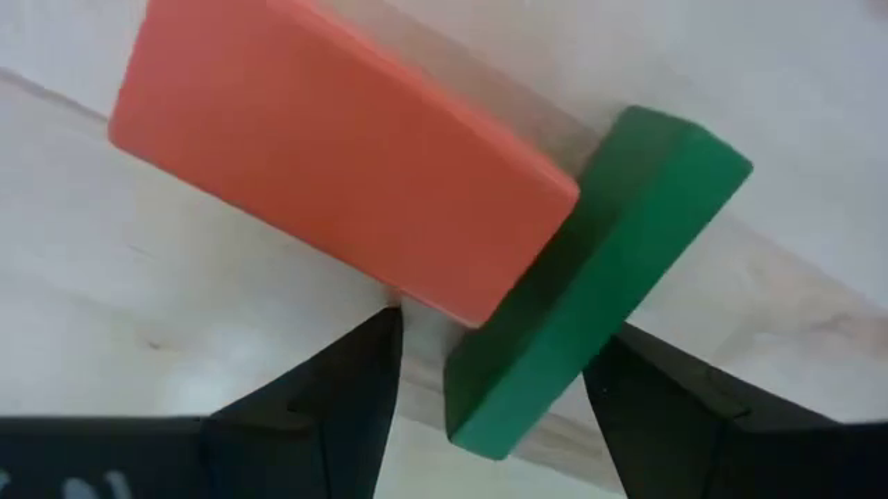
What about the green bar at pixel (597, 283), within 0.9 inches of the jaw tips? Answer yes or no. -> No
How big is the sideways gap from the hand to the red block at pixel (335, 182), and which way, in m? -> Left 0.026 meters
